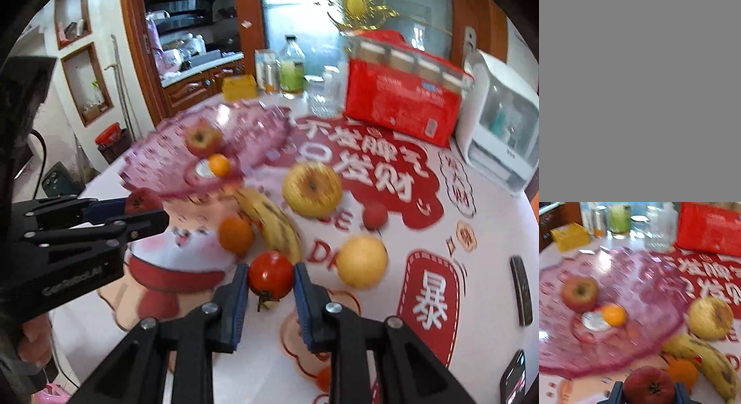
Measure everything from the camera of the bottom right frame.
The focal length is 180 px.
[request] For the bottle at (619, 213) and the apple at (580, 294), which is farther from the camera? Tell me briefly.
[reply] It would be the bottle.
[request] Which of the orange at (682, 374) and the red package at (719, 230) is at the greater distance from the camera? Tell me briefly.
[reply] The red package, by depth.
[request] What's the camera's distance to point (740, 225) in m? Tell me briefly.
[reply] Looks like 0.422 meters.
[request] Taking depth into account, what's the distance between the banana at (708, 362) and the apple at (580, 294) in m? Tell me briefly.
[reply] Roughly 0.211 meters.
